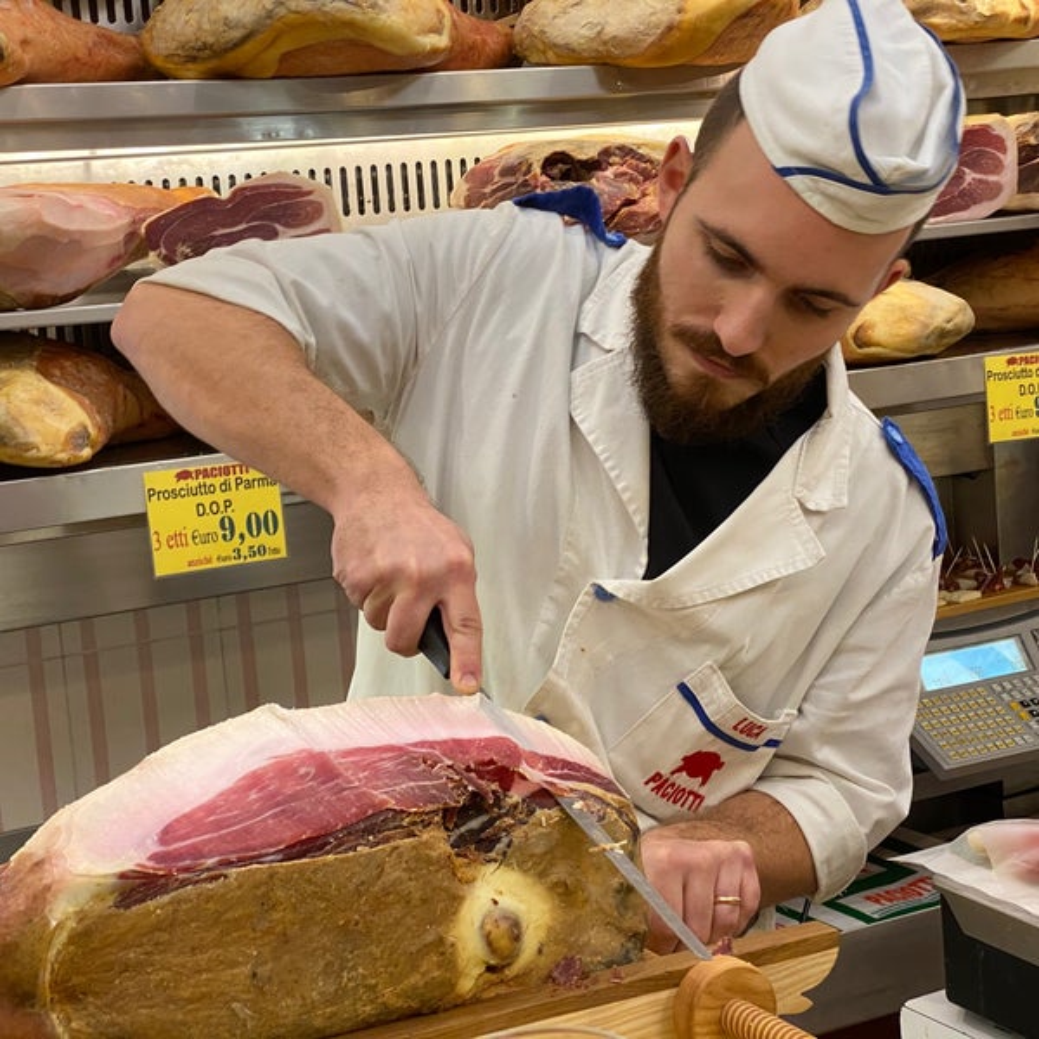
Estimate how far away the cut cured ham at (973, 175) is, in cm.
256.8
